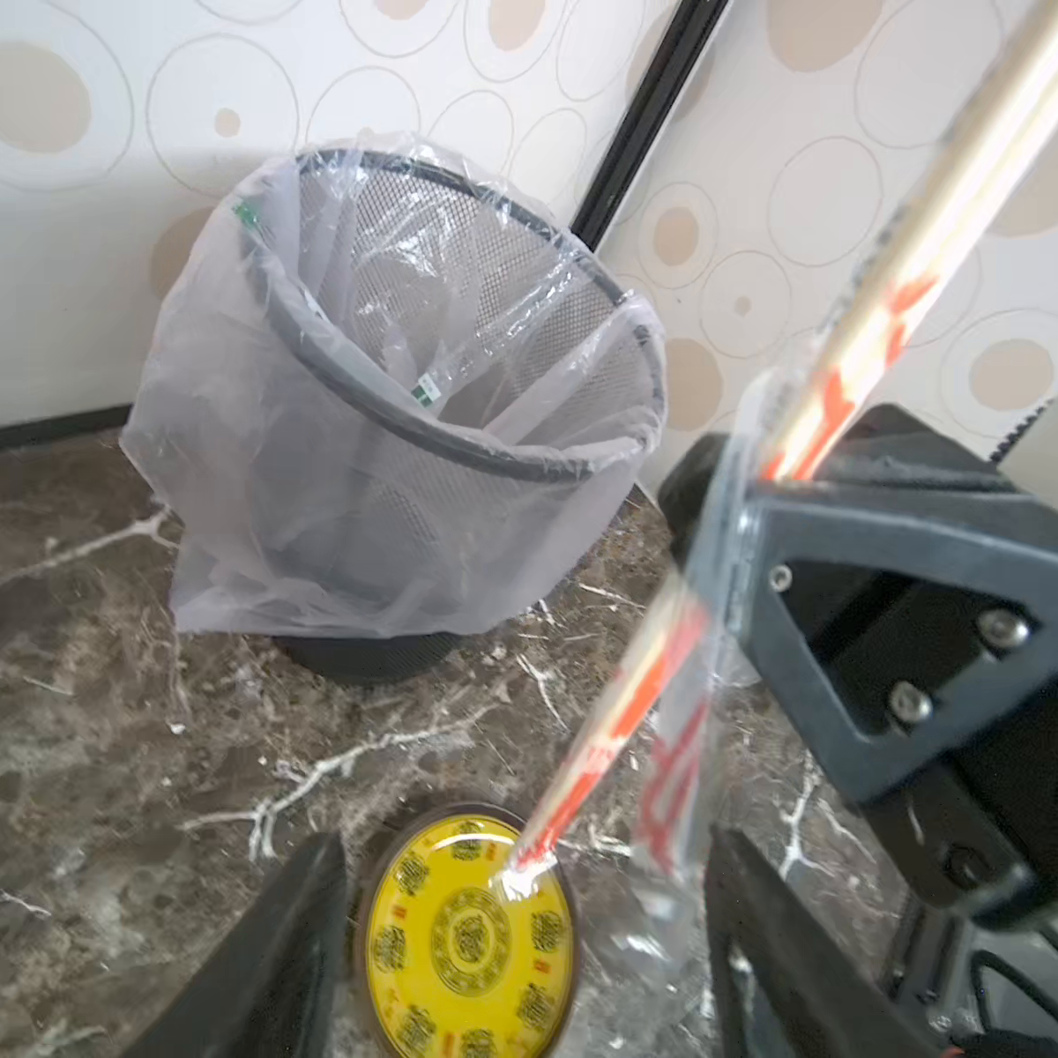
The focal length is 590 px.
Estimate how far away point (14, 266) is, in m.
0.40
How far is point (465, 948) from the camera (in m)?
0.38
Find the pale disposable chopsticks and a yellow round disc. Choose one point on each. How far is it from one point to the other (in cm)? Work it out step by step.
Pale disposable chopsticks: pixel (968, 210), depth ≈ 7.5 cm
Yellow round disc: pixel (468, 934), depth ≈ 38.4 cm
Gap across the image ≈ 29.9 cm
Depth gap = 38.4 - 7.5 = 30.9 cm
Distance = √(gap across the image² + depth gap²) = √(29.9² + 30.9²) = 43.0 cm
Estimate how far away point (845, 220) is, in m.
0.56
